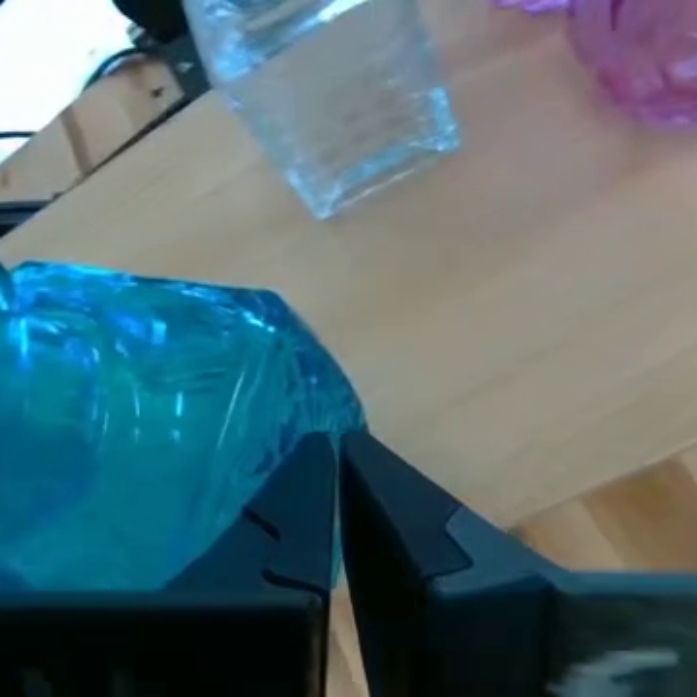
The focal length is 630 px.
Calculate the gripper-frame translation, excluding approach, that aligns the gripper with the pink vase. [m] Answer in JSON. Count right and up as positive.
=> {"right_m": 0.080, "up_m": 0.068}
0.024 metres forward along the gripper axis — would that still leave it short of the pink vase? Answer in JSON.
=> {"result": true}
